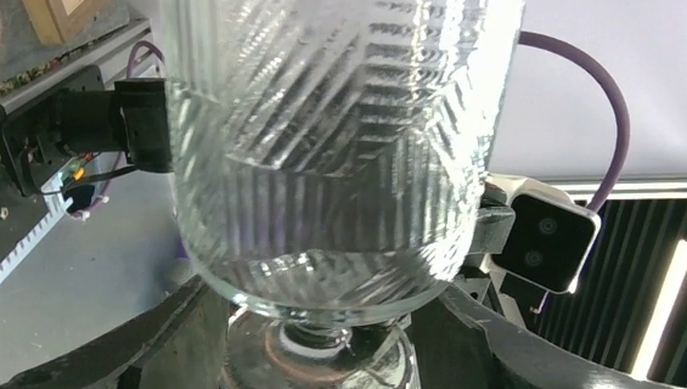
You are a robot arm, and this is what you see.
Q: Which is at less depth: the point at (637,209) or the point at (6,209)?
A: It looks like the point at (6,209) is nearer.
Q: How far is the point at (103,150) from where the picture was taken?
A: About 0.519 m from the camera.
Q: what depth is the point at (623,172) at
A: Estimated at 0.888 m.
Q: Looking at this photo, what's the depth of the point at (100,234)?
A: Roughly 0.603 m from the viewpoint.
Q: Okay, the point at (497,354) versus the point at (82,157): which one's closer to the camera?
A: The point at (497,354) sits closer.
